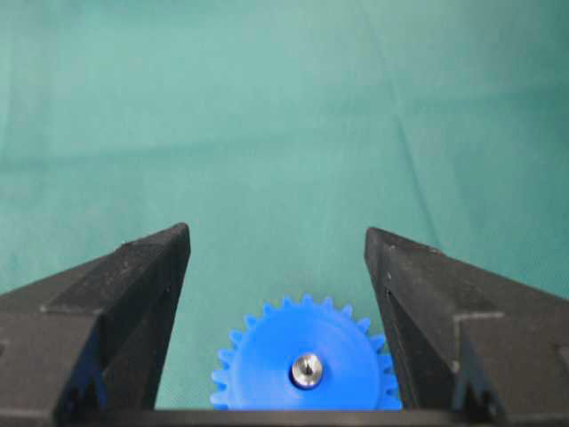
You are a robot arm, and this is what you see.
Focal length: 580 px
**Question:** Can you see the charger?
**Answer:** No

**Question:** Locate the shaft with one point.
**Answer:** column 308, row 368

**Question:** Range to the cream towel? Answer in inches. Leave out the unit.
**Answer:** No cream towel in this image

